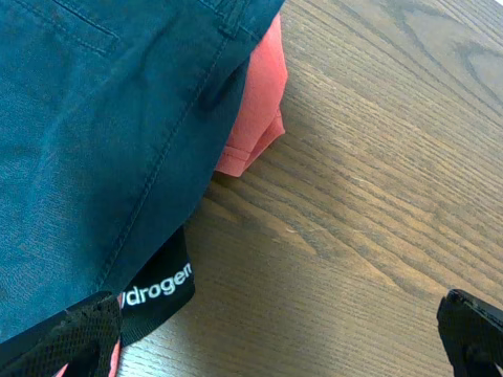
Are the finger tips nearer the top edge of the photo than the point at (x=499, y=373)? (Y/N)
Y
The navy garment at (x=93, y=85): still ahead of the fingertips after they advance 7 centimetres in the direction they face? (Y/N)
Y
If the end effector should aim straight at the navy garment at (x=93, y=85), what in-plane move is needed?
9.8 centimetres left and 4.3 centimetres up
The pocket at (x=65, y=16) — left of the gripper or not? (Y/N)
Y
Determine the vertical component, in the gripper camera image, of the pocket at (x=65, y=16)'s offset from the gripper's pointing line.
7.6 centimetres up
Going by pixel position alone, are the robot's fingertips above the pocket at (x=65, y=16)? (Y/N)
N
